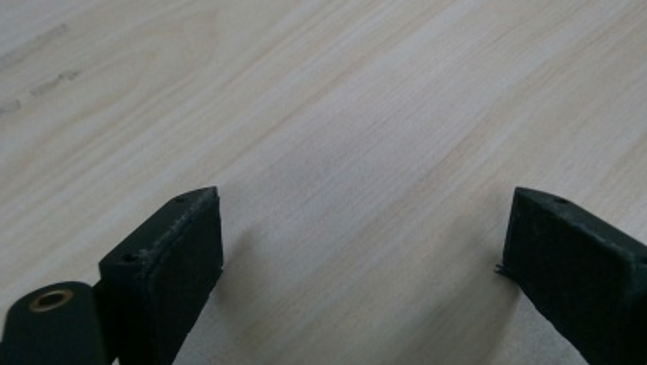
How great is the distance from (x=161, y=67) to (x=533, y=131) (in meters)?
0.136

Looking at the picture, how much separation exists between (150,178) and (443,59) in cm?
11.2

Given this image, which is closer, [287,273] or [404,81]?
[287,273]

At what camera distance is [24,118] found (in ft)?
0.437

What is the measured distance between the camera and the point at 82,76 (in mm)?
140

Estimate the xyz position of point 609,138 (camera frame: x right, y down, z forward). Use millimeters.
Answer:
(94, -15, 117)

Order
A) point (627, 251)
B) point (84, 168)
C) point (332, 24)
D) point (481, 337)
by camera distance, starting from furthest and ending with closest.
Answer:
1. point (332, 24)
2. point (84, 168)
3. point (481, 337)
4. point (627, 251)

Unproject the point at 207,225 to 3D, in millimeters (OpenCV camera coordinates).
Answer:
(-27, 10, 84)

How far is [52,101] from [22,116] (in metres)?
0.011

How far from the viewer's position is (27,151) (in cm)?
12.7

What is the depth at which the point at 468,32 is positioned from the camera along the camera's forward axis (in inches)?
5.46

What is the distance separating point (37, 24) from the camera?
153 millimetres

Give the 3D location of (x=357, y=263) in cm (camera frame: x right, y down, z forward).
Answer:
(1.0, 2.4, 10.5)

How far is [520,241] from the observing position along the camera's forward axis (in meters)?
0.083

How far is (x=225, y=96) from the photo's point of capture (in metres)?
0.132

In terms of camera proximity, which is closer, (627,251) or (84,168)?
(627,251)

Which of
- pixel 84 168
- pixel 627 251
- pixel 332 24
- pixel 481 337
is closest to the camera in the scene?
pixel 627 251

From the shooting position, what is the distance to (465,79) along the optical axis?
130mm

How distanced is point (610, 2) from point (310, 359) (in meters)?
0.173

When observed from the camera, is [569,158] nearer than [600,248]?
No

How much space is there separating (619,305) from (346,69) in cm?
10.6

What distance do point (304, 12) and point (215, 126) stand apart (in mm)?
62

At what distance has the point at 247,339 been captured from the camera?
99 millimetres
